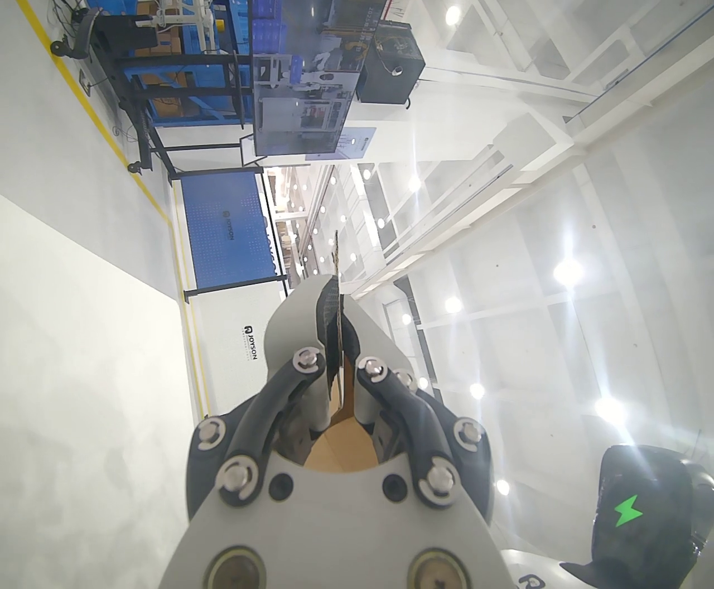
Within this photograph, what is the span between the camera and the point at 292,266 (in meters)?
6.67

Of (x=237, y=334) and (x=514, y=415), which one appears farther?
(x=514, y=415)

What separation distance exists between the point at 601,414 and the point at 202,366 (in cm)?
512.3

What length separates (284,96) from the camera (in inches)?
78.05

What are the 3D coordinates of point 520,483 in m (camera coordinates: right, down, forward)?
(2.896, 2.982, 4.099)

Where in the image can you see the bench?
[67,335]

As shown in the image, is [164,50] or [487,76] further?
[487,76]

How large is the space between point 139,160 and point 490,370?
5563 mm

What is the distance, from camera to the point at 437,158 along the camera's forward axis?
4137 millimetres

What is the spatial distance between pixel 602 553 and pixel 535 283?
451.6cm

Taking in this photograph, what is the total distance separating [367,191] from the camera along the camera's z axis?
18.084 feet

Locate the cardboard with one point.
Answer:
[341, 447]

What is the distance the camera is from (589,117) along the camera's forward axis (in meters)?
3.59

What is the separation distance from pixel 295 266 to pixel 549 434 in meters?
5.80

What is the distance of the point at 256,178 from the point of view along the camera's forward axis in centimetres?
350.8

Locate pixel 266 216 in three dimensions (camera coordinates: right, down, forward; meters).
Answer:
(-0.954, -1.061, 3.411)

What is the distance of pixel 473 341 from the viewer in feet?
15.94

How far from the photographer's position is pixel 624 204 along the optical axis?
3405mm

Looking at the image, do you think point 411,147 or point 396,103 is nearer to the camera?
point 396,103
